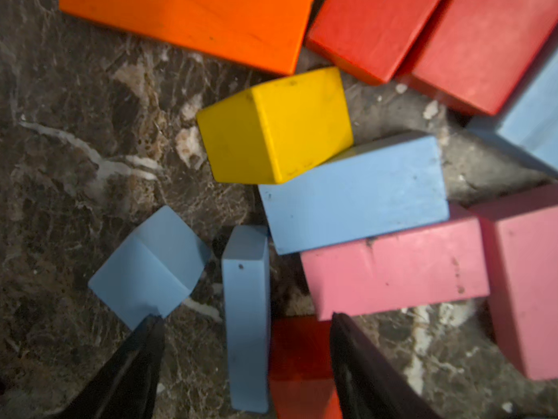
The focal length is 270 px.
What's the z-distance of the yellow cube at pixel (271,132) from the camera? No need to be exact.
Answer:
8 cm.
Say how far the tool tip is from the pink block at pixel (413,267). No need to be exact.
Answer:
6 cm.
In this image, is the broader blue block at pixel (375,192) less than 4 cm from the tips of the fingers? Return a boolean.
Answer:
False
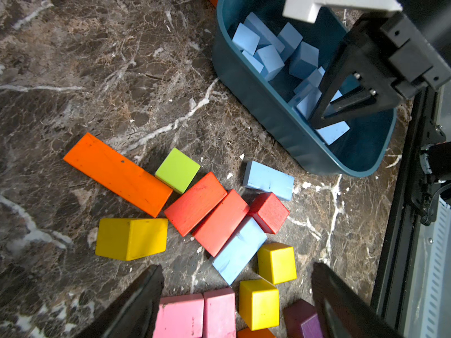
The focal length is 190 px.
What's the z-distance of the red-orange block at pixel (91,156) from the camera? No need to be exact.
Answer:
16 cm.
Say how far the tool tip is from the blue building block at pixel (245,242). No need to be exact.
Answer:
11 cm.
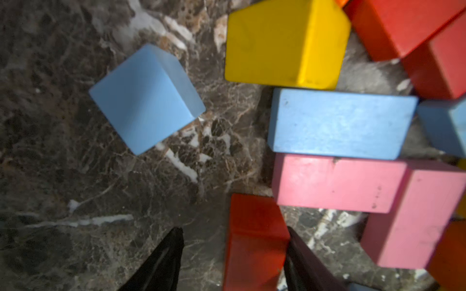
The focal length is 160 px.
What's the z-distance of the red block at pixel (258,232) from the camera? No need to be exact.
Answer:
8 cm.
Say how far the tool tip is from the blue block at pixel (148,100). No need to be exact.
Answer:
8 cm.
